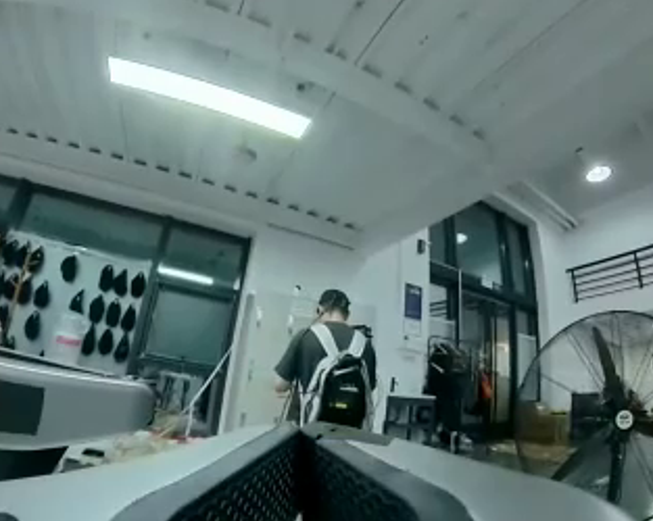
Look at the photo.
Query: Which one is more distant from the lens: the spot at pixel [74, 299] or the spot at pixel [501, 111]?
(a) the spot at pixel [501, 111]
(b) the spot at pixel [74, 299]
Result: (b) the spot at pixel [74, 299]
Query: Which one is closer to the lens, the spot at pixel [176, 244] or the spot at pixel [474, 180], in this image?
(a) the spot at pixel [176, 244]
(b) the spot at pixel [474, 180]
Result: (b) the spot at pixel [474, 180]
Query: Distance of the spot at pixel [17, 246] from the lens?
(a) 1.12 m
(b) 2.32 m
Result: (b) 2.32 m
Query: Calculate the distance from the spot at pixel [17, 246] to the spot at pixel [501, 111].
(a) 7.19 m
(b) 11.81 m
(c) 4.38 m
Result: (c) 4.38 m
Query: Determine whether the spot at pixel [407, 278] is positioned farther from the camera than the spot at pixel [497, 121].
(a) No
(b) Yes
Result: (b) Yes
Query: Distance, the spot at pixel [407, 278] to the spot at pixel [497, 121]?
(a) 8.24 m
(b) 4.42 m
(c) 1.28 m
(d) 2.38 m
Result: (d) 2.38 m
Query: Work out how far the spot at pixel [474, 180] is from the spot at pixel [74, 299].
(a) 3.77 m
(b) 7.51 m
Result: (a) 3.77 m
